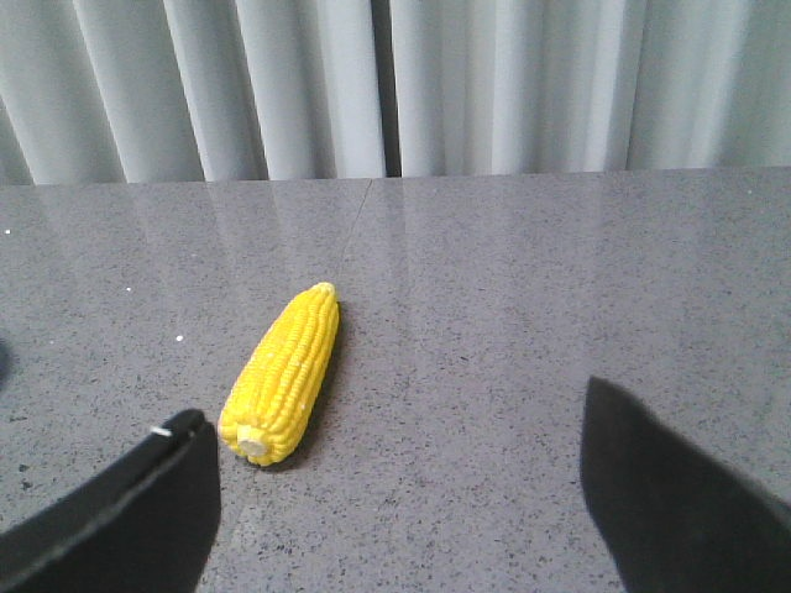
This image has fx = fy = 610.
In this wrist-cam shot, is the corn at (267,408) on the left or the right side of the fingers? Left
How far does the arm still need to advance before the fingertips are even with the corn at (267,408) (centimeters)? 20.7 cm
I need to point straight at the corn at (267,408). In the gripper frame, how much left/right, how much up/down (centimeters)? Left by 7.6 cm and down by 12.2 cm
